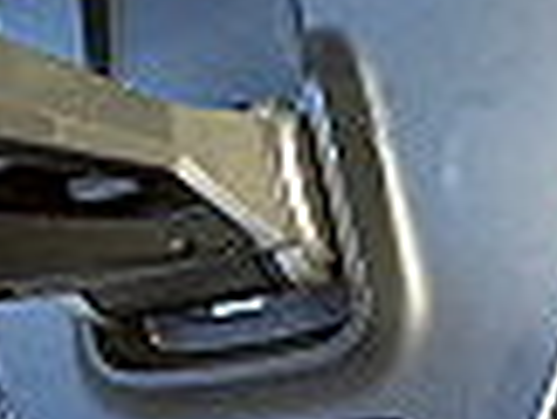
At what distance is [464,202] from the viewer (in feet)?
1.328

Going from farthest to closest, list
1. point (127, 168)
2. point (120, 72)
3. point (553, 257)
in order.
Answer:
point (120, 72) → point (553, 257) → point (127, 168)

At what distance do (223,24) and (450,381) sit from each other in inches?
13.05

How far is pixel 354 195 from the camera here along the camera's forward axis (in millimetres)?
425

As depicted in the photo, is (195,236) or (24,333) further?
(24,333)

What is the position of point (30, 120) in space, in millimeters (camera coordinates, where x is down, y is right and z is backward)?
(-31, -85, -201)

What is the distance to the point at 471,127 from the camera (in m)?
0.410

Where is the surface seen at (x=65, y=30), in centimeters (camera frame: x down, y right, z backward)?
(-16.4, -19.6, -53.7)

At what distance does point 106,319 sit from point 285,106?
20.1 cm

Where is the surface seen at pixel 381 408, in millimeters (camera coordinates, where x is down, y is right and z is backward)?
(132, 67, -401)

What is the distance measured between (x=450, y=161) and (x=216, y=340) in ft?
0.723

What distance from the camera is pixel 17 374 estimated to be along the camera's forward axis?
491 millimetres

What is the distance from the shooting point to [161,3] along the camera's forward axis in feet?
1.749

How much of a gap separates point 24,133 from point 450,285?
0.959 ft

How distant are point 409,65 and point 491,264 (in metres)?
0.146

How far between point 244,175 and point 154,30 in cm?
26.5

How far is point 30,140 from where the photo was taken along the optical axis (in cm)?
20.2

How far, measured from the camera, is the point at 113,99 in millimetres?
247

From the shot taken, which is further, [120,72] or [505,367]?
[120,72]

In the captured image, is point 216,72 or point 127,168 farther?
point 216,72

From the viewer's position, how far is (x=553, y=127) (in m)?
0.395

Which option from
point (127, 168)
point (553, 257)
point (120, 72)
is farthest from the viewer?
point (120, 72)

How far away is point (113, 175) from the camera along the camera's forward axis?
0.268 m
